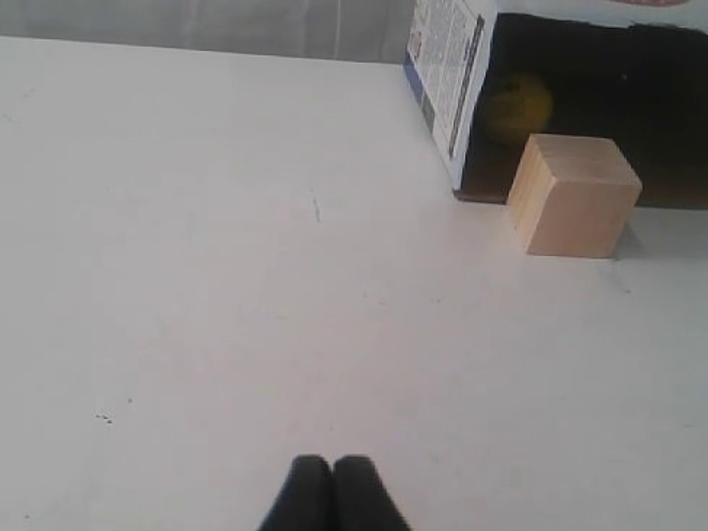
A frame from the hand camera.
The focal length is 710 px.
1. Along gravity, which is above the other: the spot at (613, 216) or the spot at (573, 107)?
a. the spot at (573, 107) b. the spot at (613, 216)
a
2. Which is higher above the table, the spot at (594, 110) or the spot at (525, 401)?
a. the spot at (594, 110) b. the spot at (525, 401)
a
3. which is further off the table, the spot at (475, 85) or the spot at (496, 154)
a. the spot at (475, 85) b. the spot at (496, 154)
a
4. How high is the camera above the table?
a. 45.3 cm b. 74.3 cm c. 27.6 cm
c
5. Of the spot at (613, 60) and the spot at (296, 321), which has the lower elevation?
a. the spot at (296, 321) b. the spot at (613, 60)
a
